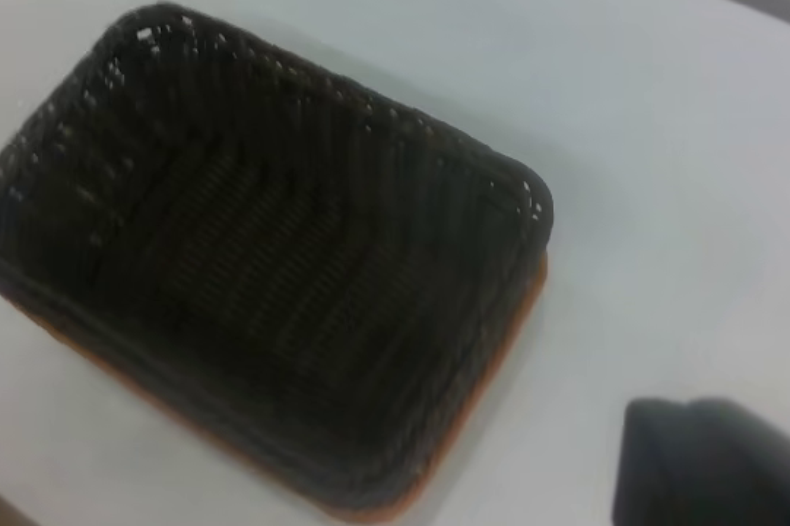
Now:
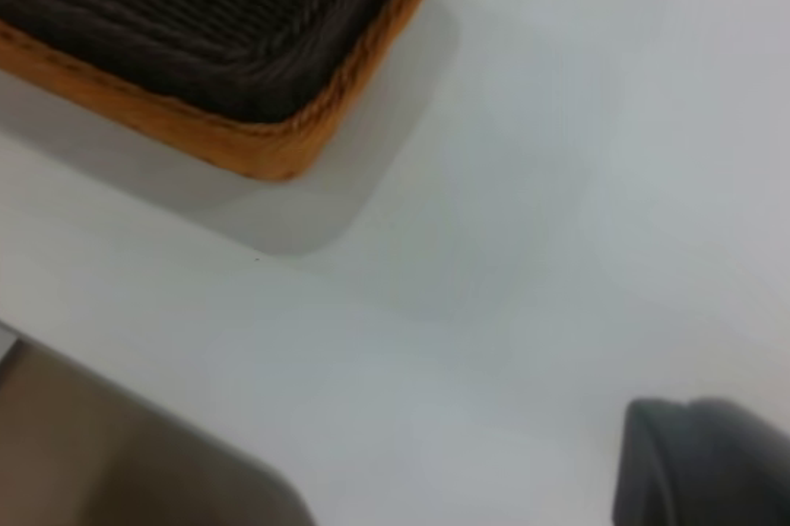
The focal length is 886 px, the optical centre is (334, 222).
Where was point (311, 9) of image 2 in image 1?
[411, 426]
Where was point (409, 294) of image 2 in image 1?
out of view
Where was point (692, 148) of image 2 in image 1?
hidden
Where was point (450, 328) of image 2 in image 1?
out of view
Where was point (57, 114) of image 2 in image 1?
hidden
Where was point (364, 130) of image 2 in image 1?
[456, 444]
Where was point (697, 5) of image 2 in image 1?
[773, 328]
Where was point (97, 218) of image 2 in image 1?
[223, 515]
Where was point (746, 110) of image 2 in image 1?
out of view
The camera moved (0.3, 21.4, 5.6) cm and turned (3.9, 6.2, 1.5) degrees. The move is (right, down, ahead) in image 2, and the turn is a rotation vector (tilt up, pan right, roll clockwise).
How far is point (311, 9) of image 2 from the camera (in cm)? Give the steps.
Match in image 1: (411, 426)
Lens distortion: small
With the camera's turn undone = (411, 426) rotated by (-3.9, -6.2, -1.5) degrees = (322, 489)
Shift in y = 489 - 9 = 480 px
Pixels from centre = 489 - 222 = 267 px
Depth = (focal length * move down - pixels from centre * move ahead) / shift = (886 * 21.4 - 267 * 5.6) / 480 = (18960.4 - 1495.2) / 480 = 17465.2 / 480 = 36.4 cm
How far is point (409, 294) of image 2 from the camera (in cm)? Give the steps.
Match in image 1: out of view, so can't triangulate
Depth: about 41.9 cm
